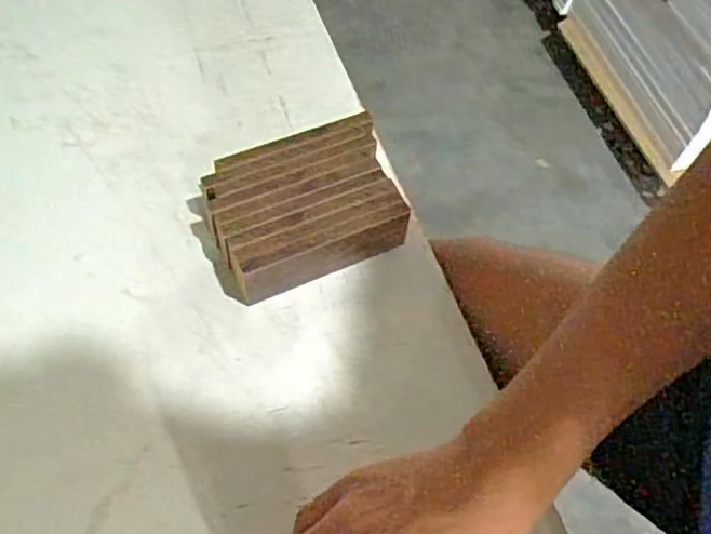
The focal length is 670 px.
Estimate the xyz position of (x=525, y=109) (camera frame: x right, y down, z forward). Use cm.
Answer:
(50.9, -47.0, 200.4)

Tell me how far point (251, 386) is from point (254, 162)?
0.218 metres

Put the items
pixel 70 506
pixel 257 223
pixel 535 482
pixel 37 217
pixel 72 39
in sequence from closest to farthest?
pixel 535 482
pixel 70 506
pixel 257 223
pixel 37 217
pixel 72 39

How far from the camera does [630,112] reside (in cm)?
189.5

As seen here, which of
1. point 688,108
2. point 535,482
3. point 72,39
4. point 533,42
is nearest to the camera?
point 535,482

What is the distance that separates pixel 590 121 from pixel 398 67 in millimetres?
594

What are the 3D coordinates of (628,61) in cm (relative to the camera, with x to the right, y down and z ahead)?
(74.5, -56.2, 183.0)

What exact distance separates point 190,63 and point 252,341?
37.4 cm

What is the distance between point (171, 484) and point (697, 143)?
5.457ft

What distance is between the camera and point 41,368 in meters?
0.608

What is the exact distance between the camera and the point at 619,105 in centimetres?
192.3

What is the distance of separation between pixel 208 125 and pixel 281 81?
4.16 inches

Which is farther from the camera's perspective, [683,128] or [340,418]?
[683,128]

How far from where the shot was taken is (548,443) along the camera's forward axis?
35.9 cm

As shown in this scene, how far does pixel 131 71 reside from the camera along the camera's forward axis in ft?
2.591

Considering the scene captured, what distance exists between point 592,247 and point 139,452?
1.508 metres

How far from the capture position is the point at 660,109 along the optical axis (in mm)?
1814

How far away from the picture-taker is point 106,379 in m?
0.606

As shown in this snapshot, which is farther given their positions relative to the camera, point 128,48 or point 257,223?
point 128,48

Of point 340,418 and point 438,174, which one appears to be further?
point 438,174

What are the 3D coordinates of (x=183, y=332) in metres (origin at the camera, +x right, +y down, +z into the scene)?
(-0.163, 0.062, 0.633)

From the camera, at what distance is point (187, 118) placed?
0.764m

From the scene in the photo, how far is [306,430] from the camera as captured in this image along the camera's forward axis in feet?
1.966
